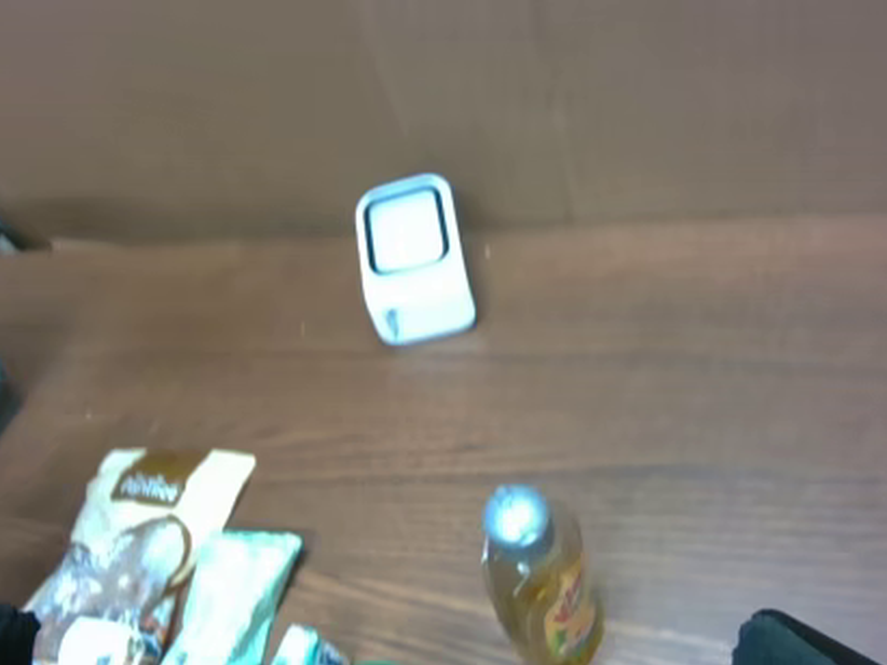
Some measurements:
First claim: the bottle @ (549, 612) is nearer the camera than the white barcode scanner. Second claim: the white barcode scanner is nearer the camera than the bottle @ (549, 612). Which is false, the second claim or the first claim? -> The second claim.
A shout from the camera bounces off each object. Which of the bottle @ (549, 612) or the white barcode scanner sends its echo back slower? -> The white barcode scanner.
